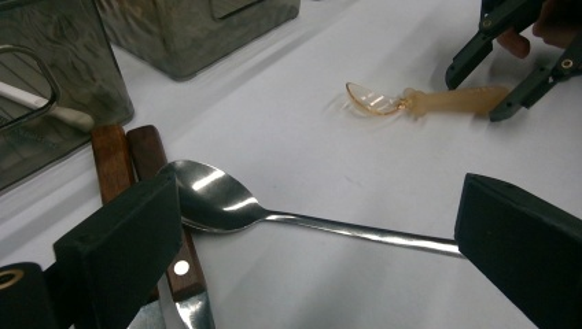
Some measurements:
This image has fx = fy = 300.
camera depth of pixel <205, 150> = 0.173 m
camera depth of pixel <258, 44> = 0.247 m
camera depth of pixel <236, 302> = 0.124 m
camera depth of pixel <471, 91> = 0.215 m
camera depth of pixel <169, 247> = 0.081 m
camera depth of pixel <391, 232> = 0.151 m
